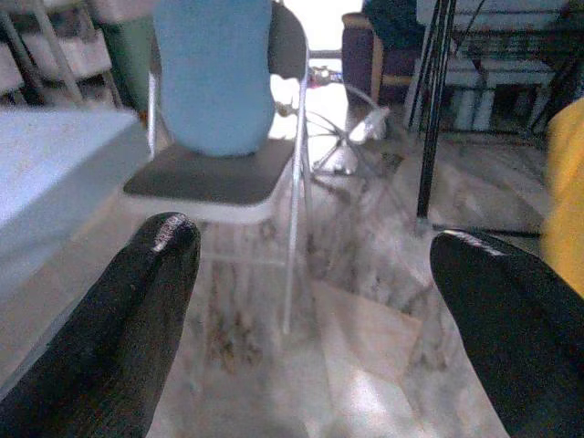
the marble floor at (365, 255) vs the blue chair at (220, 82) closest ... the blue chair
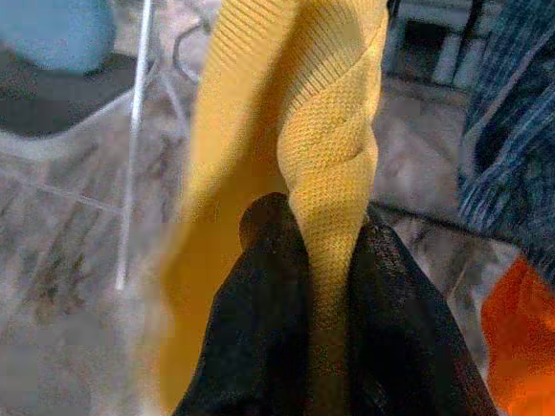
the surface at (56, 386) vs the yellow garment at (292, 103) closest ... the yellow garment at (292, 103)
